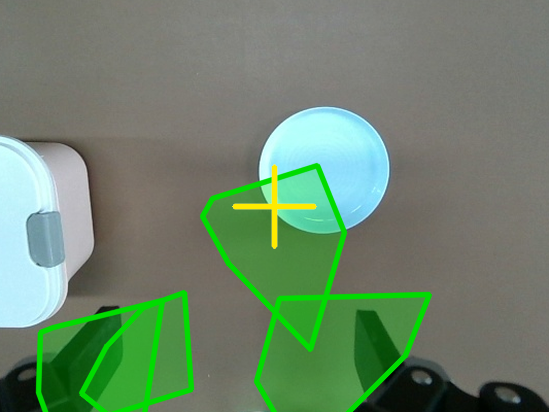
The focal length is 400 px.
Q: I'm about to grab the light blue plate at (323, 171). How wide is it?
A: 18.5 centimeters
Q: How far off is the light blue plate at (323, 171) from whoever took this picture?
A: 58.3 centimeters
